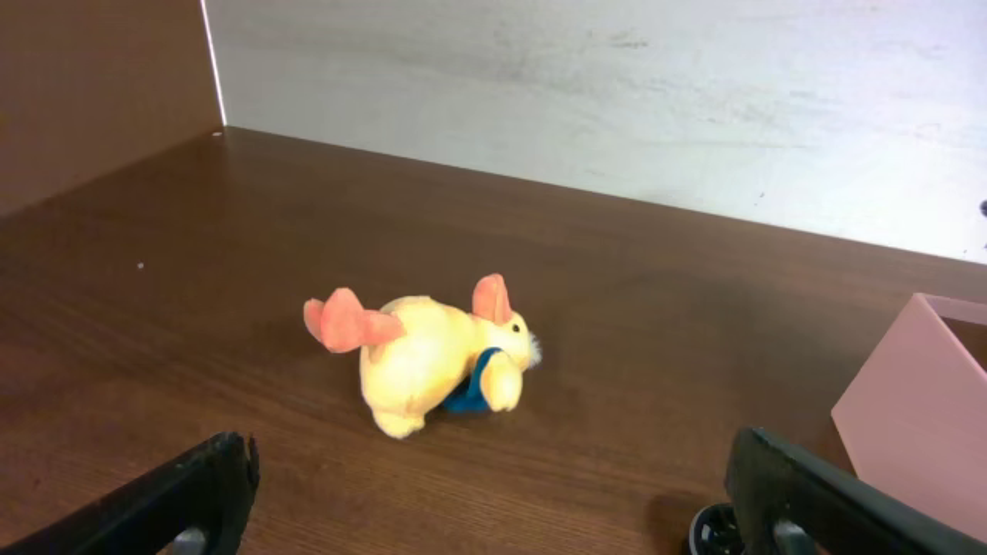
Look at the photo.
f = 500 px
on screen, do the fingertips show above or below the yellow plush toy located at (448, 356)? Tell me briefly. The fingertips appear below the yellow plush toy located at (448, 356) in the picture.
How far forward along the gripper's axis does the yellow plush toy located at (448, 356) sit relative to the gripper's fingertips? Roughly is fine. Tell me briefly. The yellow plush toy located at (448, 356) is 16 cm ahead.
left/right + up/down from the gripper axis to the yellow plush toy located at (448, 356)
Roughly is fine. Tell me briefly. The gripper should go 3 cm left and 9 cm down.
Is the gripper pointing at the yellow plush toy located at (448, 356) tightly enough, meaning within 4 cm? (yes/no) no
